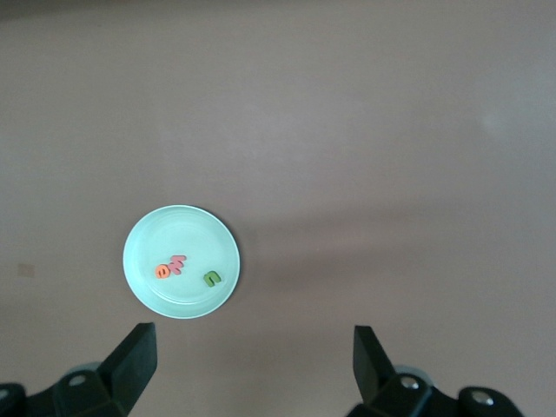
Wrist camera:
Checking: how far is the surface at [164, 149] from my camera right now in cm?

57.2cm

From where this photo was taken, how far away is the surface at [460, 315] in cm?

58.7cm

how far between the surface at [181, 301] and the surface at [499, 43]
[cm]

68.6cm

